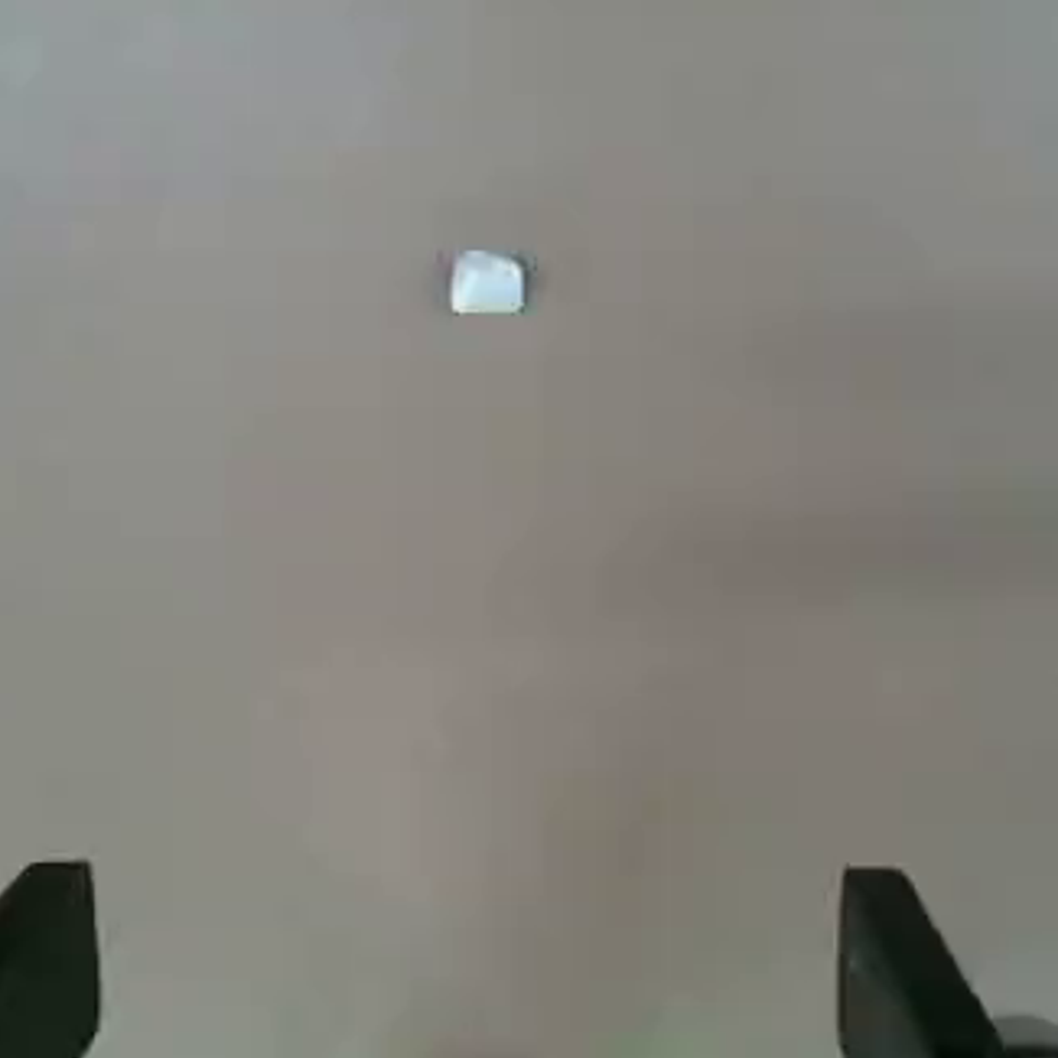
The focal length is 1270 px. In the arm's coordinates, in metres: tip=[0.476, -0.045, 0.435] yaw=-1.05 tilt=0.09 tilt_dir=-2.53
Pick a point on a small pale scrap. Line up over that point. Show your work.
Small pale scrap: at (489, 281)
Spot straight below the gripper: (532, 380)
Error right in the picture ≈ -0.018 m
Error up in the picture ≈ 0.046 m
Picture right, in the arm's axes = (cos(yaw), sin(yaw)) = (cos(-1.05), sin(-1.05)) = (0.498, -0.867)
Picture up, in the arm's axes = (-sin(yaw), cos(yaw)) = (0.867, 0.498)
Move = error right * picture right + error up * picture up = -0.018 * (0.498, -0.867) + 0.046 * (0.867, 0.498) = (0.031, 0.039) m
Goal = tip + move = (0.476, -0.045) + (0.031, 0.039) = (0.507, -0.006) m
Distance to move = sqrt(0.031^2 + 0.039^2) = 0.050 m
Already lined up (within 0.02 m)? 0.050 >= 0.02, so no
